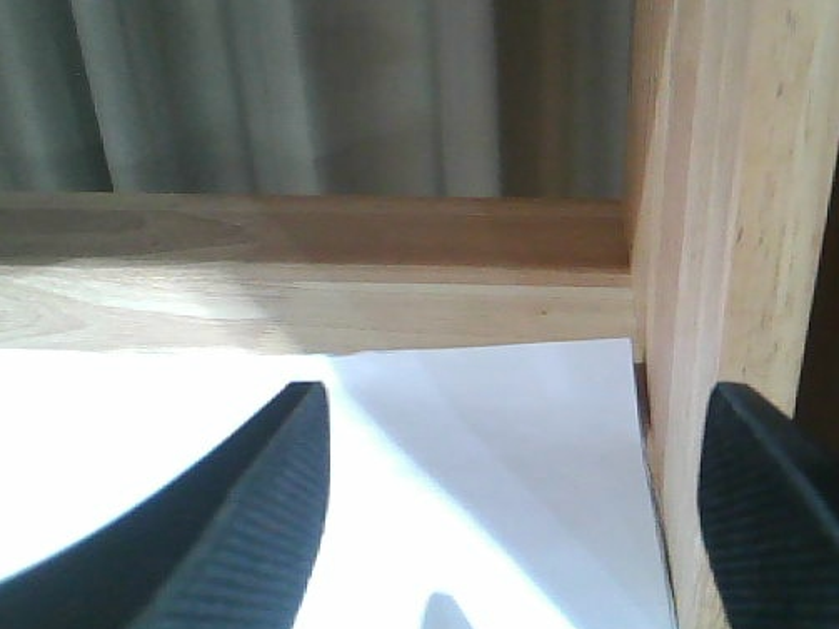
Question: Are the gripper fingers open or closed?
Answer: Open

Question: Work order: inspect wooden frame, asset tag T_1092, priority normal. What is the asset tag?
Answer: T_1092

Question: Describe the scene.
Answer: Two dark, ribbed gripper fingers reach in from the bottom of the view, over a white sheet lit by a bright patch of light. Light-coloured wooden boards run along the back and right side. Greyish folds of fabric hang in the background.

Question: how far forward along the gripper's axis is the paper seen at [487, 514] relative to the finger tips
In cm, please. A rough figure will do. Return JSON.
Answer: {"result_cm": 11}

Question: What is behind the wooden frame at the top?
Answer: A greyish curtain or draped fabric

